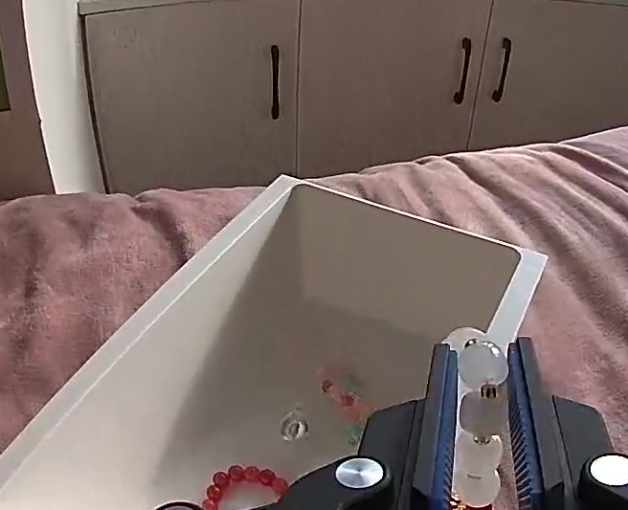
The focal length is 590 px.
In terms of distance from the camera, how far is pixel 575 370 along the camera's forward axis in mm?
371

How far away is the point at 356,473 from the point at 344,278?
1.107 ft

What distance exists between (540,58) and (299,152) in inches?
19.94

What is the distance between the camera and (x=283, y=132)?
103.5 centimetres

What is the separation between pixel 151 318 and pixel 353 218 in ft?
0.49

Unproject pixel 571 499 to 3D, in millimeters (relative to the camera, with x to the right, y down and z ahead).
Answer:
(35, 36, 73)

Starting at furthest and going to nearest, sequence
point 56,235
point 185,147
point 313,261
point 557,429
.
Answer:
point 185,147, point 56,235, point 313,261, point 557,429

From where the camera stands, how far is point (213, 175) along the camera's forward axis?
3.459 feet

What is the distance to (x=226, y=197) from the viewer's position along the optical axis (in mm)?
549

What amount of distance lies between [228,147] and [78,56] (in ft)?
1.05

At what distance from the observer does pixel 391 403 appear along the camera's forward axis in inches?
14.59

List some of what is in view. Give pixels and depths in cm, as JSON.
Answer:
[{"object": "white bin", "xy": [158, 396], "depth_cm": 32.1}]

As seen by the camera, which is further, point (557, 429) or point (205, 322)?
point (205, 322)

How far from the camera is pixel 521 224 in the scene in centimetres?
49.9

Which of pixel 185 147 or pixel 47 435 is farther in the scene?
pixel 185 147

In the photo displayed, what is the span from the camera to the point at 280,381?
38.9 centimetres

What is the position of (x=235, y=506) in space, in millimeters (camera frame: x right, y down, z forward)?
(-53, 145, 321)

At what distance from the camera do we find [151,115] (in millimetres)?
953
